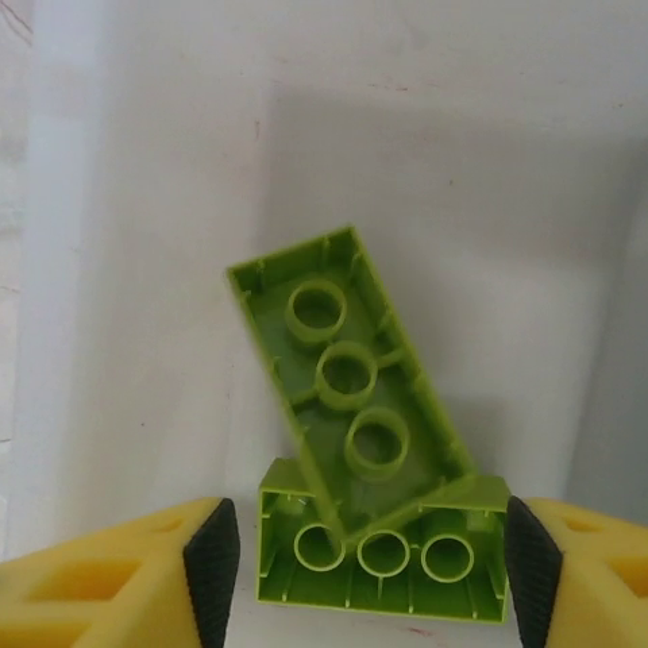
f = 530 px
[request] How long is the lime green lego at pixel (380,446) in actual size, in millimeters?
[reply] Around 69 millimeters, longest side.
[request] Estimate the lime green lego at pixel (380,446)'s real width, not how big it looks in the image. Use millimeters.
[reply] 32 millimeters
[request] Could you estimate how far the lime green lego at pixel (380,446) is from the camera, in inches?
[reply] I'd estimate 5.0 inches.
